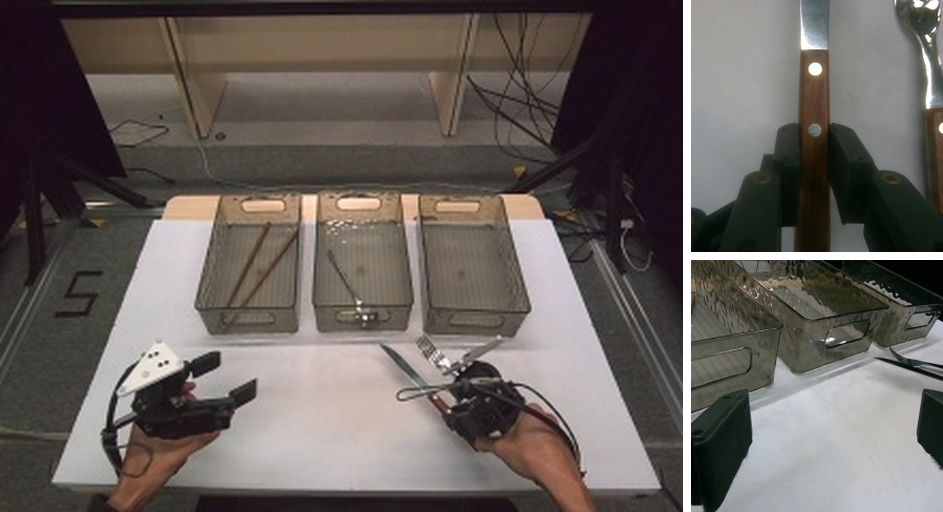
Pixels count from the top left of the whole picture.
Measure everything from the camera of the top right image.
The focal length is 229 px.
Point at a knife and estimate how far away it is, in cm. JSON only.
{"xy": [813, 121], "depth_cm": 8.6}
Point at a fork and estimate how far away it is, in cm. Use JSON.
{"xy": [938, 121], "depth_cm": 11.4}
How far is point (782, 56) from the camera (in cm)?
13.3
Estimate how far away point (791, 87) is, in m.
0.131
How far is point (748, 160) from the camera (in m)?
0.130
